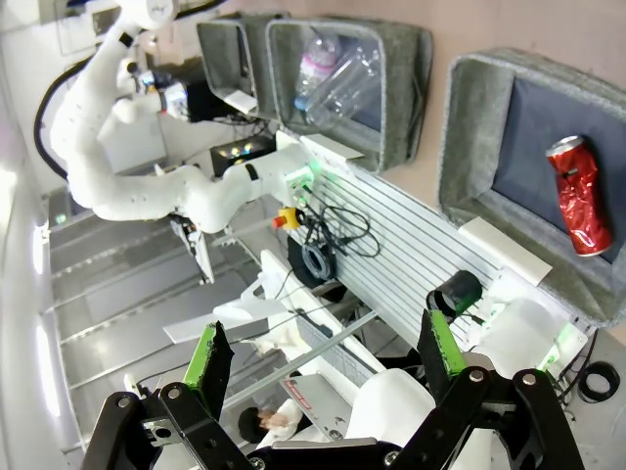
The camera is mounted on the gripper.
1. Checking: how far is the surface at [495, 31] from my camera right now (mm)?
Roughly 345 millimeters.
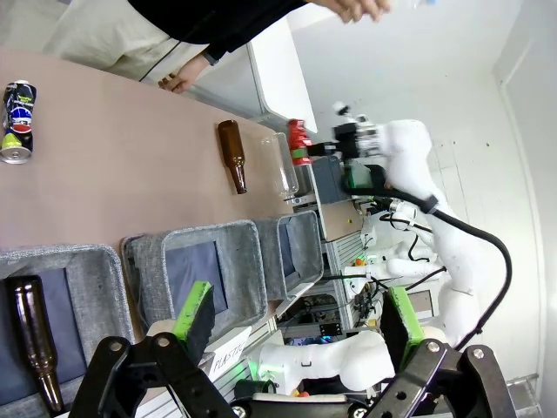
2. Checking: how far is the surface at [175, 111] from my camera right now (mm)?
Roughly 680 millimeters.
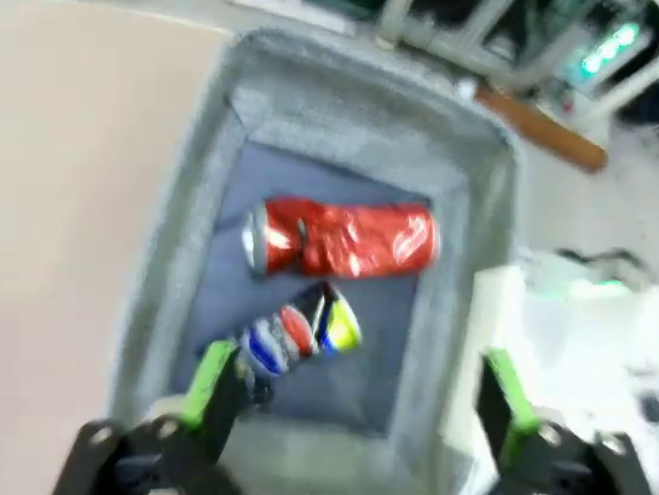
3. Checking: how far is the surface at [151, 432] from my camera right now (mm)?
Roughly 90 millimeters.
